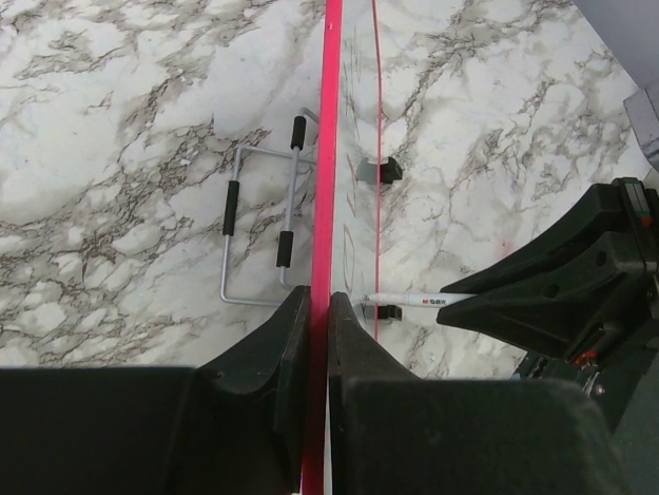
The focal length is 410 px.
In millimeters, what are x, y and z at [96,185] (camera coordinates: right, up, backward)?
(-202, 54, -359)

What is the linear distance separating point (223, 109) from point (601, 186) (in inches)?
13.21

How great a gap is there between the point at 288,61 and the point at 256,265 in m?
0.226

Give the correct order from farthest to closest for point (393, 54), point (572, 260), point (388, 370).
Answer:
point (393, 54) > point (572, 260) > point (388, 370)

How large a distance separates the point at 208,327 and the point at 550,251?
0.277 meters

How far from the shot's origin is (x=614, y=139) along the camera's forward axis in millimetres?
605

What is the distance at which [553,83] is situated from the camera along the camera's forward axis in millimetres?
585

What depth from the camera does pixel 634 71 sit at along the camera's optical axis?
25.82 inches

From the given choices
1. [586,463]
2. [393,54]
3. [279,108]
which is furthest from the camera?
[393,54]

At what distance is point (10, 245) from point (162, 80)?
0.645 ft

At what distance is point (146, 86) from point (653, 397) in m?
0.699

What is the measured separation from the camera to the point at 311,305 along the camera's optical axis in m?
0.126

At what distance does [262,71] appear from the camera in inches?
17.10

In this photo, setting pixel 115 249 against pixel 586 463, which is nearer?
pixel 586 463

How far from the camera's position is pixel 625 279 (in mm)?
185

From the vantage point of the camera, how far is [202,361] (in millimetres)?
358

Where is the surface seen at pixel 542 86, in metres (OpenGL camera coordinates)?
(0.301, 0.228, -0.577)

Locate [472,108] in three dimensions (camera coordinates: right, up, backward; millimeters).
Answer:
(183, 177, -523)

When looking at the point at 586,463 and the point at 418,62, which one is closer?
the point at 586,463

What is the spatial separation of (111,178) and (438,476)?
397 millimetres

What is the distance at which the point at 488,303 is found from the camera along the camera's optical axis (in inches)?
9.62

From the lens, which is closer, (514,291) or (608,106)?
(514,291)

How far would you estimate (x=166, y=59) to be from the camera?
1.322 feet
